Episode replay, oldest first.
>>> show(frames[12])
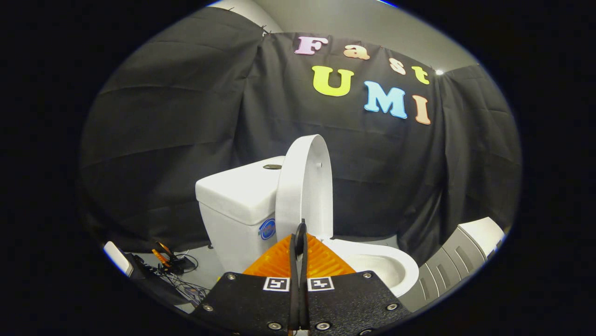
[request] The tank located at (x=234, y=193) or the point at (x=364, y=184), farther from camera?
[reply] the point at (x=364, y=184)
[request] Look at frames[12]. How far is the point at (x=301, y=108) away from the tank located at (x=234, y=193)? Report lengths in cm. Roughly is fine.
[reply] about 91cm
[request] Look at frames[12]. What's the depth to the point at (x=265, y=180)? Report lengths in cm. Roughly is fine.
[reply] about 26cm
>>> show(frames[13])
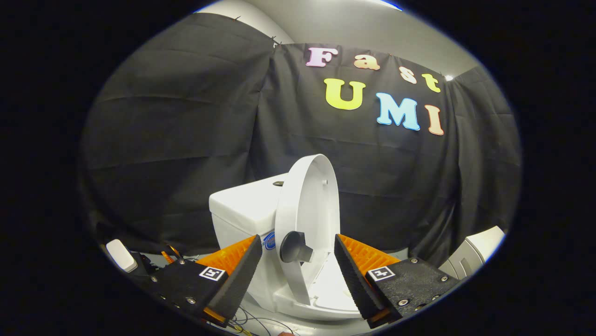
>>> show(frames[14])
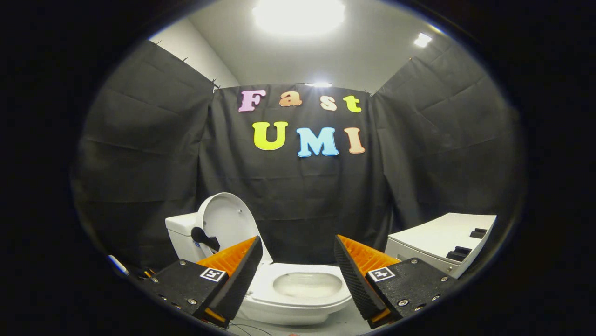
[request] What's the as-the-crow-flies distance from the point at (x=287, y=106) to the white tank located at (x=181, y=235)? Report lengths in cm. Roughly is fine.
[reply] about 145cm
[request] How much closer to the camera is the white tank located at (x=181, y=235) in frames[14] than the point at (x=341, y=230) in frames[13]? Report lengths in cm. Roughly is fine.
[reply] 75cm
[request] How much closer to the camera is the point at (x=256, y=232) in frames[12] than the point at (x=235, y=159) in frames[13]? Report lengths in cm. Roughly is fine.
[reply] 74cm
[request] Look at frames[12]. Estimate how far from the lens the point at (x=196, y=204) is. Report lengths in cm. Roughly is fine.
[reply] about 75cm
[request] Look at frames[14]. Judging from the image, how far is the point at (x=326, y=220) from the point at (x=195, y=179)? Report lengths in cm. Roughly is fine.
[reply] about 117cm
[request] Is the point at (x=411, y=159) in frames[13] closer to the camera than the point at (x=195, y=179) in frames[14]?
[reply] yes
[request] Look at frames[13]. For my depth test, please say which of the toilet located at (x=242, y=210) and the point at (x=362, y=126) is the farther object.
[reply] the point at (x=362, y=126)
